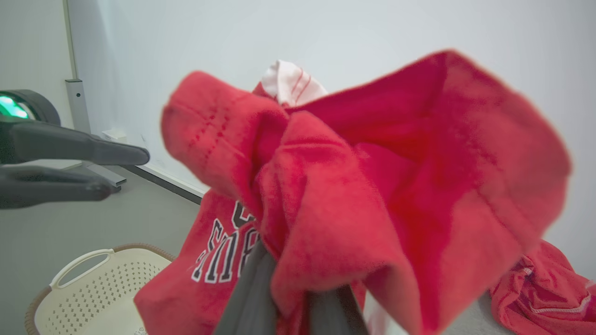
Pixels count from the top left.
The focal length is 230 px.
Tell me the distance from the viewpoint to the grey post at pixel 77,104.

Roughly 715 millimetres

Tell me how far it is between the spot at pixel 325,52 and the spot at pixel 531,58.

Roughly 414 millimetres

How far is the grey post at pixel 77,104 from the spot at pixel 54,316?

Roughly 669 millimetres

What's the distance to the spot at pixel 73,75 from the camera position?

Roughly 691 millimetres

